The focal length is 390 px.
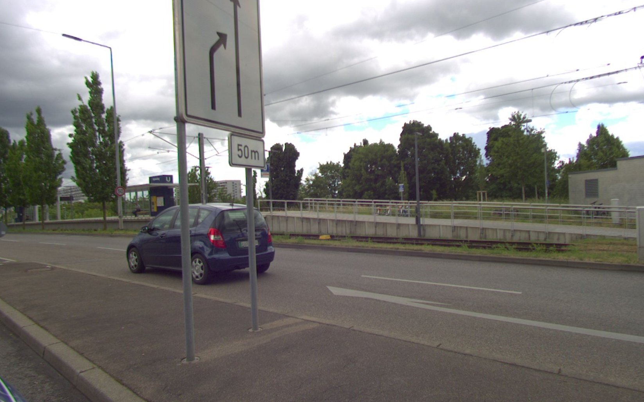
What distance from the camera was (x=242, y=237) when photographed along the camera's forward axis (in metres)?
6.74

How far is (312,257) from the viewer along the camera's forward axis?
7.33 metres

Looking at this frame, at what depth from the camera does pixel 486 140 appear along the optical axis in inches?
1745

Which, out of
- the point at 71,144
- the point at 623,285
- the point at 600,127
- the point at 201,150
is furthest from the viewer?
the point at 600,127

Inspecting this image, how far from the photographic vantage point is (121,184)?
26.3 metres

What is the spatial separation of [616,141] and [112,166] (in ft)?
151

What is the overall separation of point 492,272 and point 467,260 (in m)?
1.57

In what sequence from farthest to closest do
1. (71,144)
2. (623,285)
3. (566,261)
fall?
(71,144) > (566,261) > (623,285)

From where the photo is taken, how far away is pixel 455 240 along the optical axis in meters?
17.0

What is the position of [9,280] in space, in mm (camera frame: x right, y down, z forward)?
(-6179, 1520, 7706)

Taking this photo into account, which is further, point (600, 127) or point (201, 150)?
point (600, 127)

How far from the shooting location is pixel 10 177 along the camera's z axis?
34606 millimetres

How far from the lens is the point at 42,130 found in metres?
32.3

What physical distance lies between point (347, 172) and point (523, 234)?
30634 millimetres

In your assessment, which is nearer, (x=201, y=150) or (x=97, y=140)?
(x=97, y=140)

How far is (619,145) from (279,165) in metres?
40.5

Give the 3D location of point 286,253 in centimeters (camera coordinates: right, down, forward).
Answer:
(-62, 89, 687)

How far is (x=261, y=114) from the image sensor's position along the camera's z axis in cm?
437

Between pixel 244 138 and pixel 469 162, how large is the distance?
44635 millimetres

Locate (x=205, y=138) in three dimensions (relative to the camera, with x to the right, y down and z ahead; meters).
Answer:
(-9.44, -4.91, 31.48)

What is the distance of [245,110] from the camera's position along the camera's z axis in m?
4.20

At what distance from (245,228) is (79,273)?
4.30 meters

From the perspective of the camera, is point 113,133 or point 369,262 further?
point 113,133
